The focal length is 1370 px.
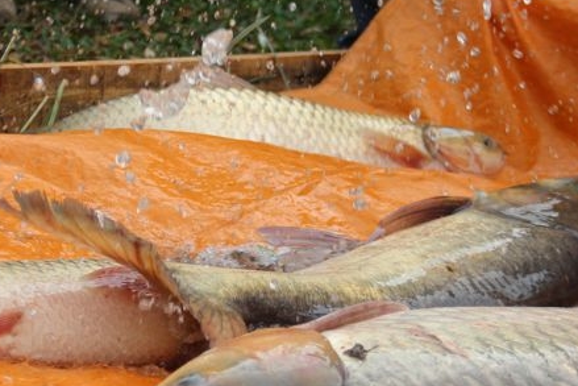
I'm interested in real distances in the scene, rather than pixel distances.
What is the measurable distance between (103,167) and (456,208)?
1.02 m

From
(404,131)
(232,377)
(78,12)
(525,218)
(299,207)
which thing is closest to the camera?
(232,377)

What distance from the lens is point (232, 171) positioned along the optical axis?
387cm

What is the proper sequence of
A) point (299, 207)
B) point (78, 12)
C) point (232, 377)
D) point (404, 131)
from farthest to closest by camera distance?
1. point (78, 12)
2. point (404, 131)
3. point (299, 207)
4. point (232, 377)

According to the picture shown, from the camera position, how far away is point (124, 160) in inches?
147

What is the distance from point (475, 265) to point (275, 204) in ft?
3.04

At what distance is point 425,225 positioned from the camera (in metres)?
3.07

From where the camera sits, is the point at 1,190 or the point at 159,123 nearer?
the point at 1,190

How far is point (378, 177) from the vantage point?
4035mm

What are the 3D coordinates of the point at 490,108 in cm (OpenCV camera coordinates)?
(72, -30, 486)

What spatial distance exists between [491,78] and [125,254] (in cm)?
278

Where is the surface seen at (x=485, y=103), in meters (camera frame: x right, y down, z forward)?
(0.70, -0.32, 4.87)

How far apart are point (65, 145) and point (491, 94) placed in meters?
1.75

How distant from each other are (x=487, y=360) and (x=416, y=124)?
2.61 metres

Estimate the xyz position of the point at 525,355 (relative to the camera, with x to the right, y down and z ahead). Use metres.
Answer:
(0.36, 0.24, 2.04)

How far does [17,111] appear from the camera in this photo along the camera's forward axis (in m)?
4.58

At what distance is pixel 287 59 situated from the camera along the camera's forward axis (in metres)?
5.33

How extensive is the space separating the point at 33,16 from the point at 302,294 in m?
4.11

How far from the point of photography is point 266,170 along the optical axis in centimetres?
391

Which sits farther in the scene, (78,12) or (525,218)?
(78,12)

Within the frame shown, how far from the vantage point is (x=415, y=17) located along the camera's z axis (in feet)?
16.3

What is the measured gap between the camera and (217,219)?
3.54m

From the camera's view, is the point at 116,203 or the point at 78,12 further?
the point at 78,12
